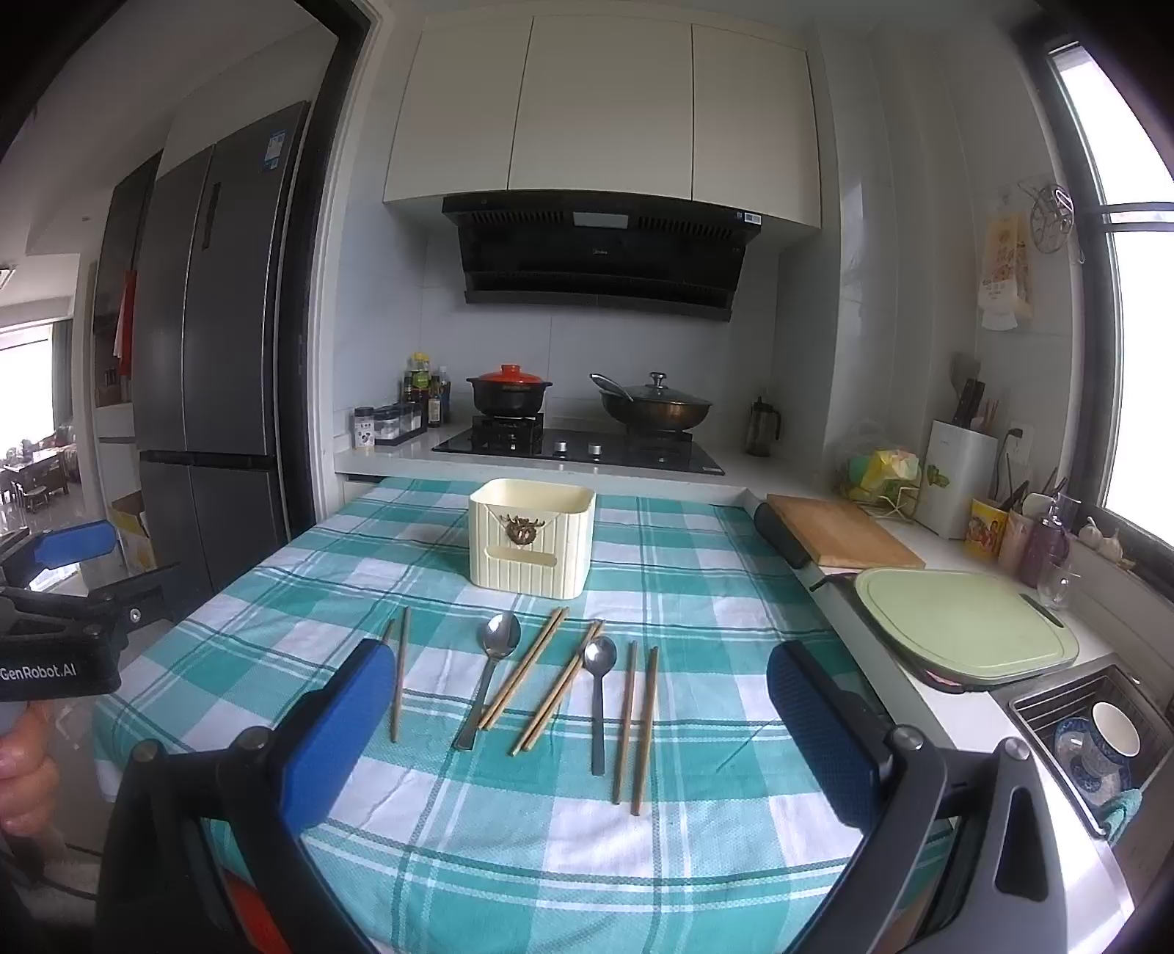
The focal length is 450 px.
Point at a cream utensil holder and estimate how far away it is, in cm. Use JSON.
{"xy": [527, 528], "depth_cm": 57.6}
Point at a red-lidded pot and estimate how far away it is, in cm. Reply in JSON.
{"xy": [507, 392], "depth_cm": 121.6}
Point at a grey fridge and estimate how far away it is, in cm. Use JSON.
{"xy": [234, 260], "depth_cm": 83.5}
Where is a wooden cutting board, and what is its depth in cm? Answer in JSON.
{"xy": [833, 531], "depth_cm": 69.1}
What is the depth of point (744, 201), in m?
0.960
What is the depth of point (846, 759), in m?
0.068
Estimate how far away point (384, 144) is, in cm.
89.8
